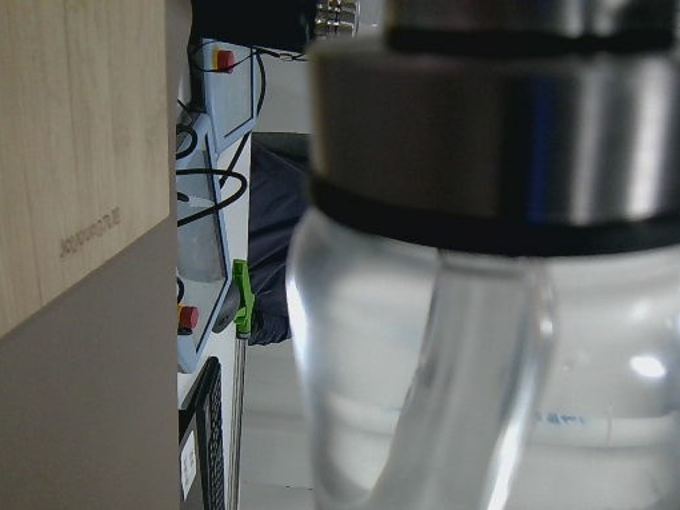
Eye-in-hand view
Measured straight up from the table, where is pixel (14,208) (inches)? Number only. 0.6
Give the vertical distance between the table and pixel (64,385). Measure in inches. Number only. 0.0
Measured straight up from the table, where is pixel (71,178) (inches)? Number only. 0.6
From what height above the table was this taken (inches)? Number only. 7.3
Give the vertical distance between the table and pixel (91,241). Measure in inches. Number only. 0.6
